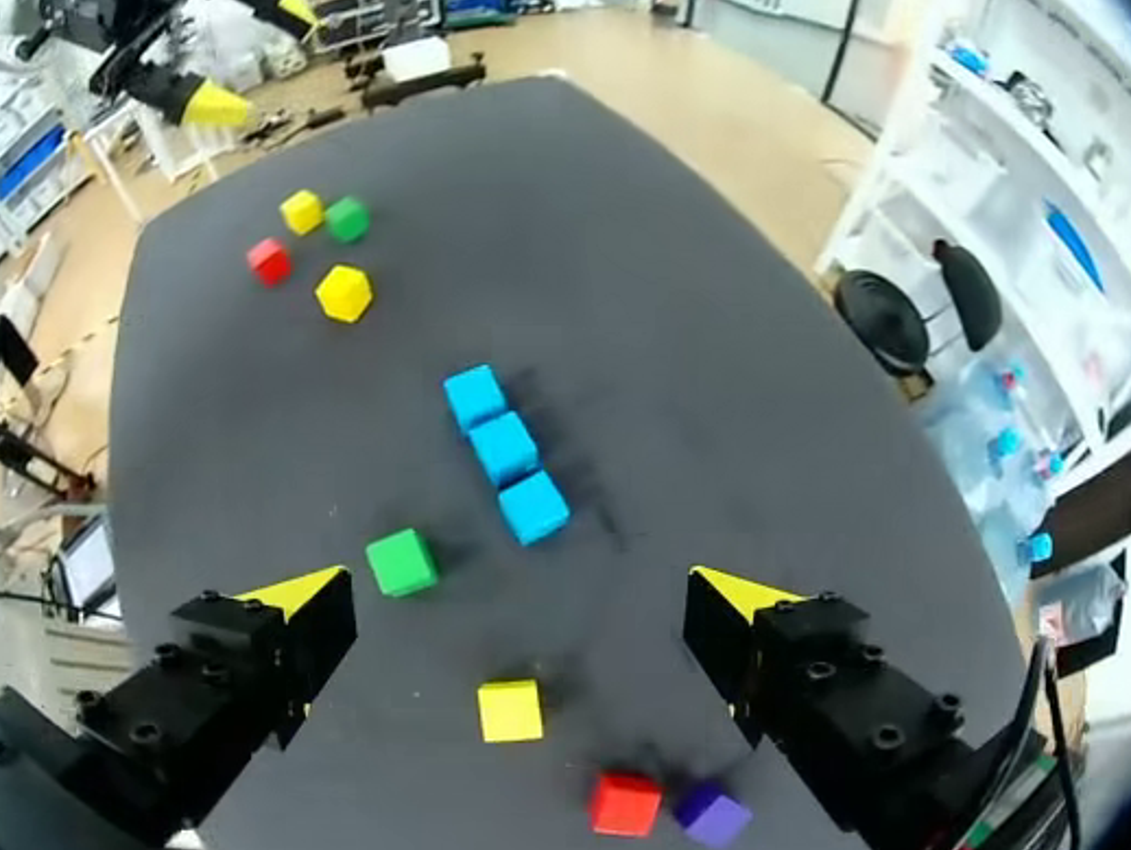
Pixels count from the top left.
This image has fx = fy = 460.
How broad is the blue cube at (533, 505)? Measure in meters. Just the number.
0.034
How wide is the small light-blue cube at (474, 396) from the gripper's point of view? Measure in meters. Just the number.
0.033
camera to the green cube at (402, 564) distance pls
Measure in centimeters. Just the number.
23.7
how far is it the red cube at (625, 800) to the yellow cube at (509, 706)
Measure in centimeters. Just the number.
8.5
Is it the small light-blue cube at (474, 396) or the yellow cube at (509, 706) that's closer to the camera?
yellow cube
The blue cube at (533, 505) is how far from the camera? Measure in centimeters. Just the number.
25.5
